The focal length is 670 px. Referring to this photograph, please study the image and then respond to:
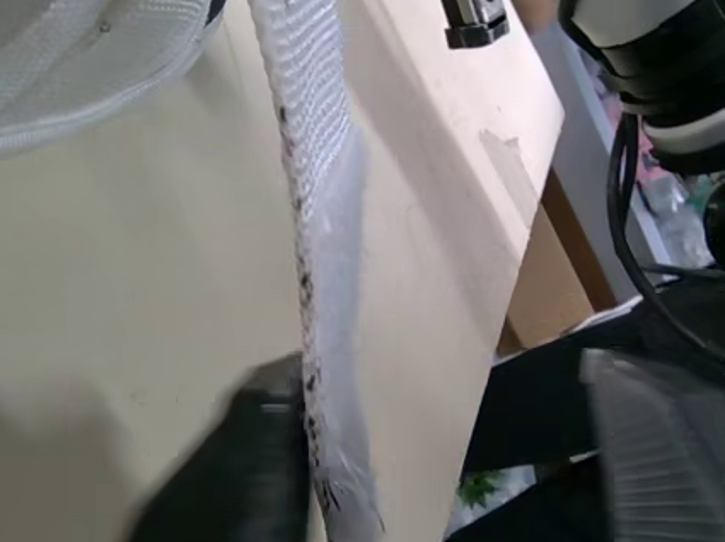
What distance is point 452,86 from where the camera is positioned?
1.098 ft

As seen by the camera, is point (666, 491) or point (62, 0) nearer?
point (666, 491)

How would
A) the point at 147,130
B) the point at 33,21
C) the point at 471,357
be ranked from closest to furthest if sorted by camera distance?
the point at 33,21 → the point at 147,130 → the point at 471,357

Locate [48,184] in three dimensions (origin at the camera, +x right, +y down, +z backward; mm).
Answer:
(-54, -15, -119)

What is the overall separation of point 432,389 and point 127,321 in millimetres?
105

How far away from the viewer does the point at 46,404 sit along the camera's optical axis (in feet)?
0.344

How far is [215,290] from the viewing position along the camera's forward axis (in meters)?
0.148

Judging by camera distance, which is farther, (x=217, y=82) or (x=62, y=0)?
(x=217, y=82)

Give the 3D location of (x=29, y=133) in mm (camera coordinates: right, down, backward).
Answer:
(-55, -23, -116)

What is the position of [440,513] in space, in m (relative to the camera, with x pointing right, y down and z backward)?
(0.022, 0.068, -0.181)

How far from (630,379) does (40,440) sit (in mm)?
86

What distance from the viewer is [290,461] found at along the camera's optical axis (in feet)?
0.223

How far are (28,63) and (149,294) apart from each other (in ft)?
0.147

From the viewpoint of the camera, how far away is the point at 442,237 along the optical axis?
253 millimetres

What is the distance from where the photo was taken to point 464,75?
0.356 metres

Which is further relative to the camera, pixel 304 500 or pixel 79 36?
pixel 79 36

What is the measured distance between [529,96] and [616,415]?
1.414 ft

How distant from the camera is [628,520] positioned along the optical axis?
0.075 m

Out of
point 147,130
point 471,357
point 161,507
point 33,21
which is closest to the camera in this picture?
point 161,507

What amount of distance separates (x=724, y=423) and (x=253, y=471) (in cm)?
5.1

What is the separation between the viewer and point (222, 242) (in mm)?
156

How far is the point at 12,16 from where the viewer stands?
3.71 inches

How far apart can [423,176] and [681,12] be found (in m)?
0.103
